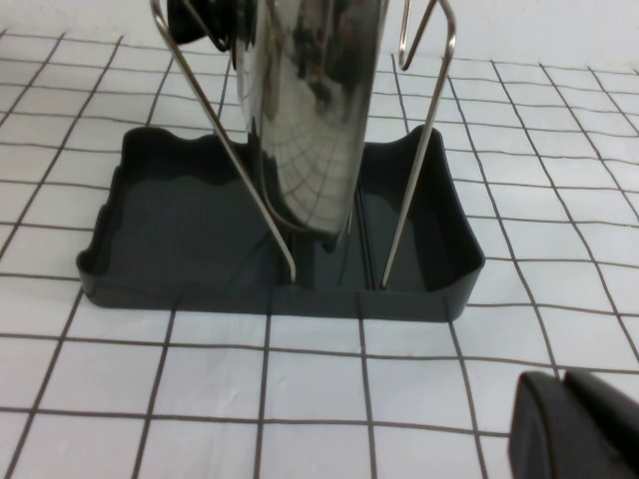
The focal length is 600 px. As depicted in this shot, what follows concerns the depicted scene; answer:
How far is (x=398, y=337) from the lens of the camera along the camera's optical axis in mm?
304

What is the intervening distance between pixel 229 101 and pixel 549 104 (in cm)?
26.8

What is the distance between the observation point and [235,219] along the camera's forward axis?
36.2cm

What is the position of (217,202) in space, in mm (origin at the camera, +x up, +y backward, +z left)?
(31, -372, 61)

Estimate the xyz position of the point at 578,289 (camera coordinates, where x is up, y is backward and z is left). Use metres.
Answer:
(-0.021, -0.350, -0.150)

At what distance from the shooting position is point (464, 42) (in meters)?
0.544

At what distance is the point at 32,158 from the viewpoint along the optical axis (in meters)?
0.394

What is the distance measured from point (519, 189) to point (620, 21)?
23.0cm

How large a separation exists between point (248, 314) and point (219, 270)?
0.129 ft

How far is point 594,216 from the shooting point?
40.9cm

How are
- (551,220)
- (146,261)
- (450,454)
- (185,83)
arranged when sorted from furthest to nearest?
(185,83) → (551,220) → (146,261) → (450,454)

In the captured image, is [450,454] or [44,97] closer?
[450,454]

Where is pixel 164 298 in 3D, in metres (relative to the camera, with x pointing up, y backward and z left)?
(-0.022, -0.294, 0.074)

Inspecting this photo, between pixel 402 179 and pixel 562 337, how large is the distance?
5.76 inches

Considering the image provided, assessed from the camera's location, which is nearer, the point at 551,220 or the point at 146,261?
the point at 146,261

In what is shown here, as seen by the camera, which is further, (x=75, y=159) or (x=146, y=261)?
(x=75, y=159)

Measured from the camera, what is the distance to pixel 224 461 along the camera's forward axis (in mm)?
246

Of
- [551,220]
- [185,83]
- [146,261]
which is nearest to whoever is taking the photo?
[146,261]

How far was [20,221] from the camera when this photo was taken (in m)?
0.347

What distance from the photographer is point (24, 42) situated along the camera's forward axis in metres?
0.507

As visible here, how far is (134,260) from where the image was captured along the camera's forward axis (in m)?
0.328

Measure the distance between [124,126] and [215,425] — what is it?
25.8 cm

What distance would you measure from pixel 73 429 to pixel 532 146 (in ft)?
1.223
